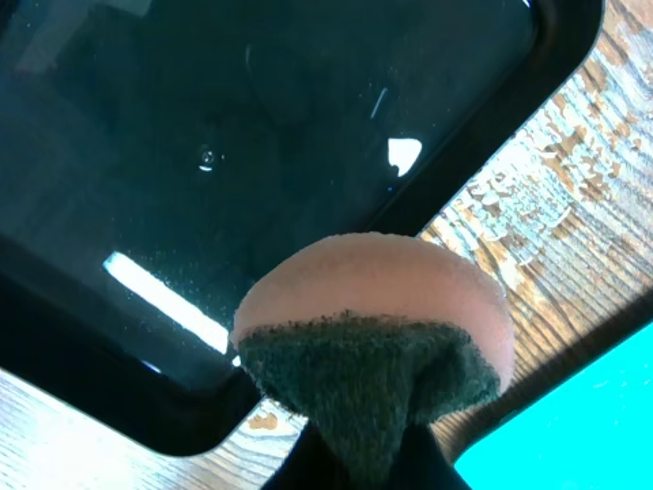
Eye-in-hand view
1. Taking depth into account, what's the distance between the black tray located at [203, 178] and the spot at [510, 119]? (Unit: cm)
13.7 cm
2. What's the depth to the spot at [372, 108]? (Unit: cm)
19.6 cm
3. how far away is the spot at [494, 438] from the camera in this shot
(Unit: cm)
25.7 cm
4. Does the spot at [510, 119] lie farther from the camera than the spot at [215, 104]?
No
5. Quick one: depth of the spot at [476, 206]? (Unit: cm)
21.3 cm
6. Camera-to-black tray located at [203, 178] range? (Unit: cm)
21.0 cm
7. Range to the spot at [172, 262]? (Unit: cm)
22.5 cm
